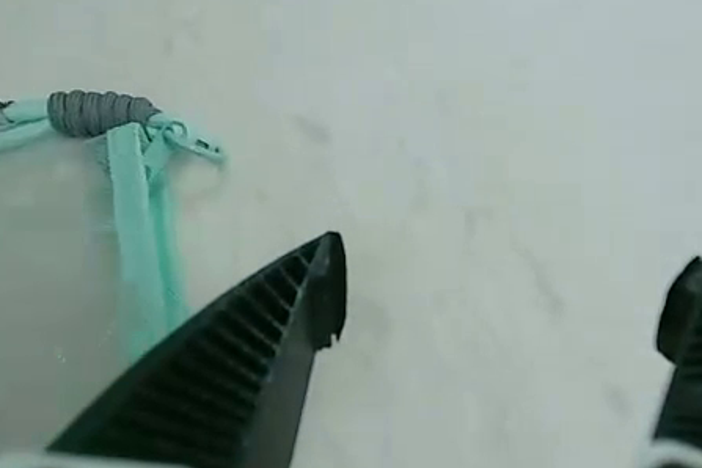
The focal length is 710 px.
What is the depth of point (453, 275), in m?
0.229
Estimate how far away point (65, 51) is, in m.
0.268
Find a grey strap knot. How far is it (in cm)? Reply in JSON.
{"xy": [102, 109], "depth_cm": 24.6}
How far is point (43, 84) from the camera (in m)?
0.263
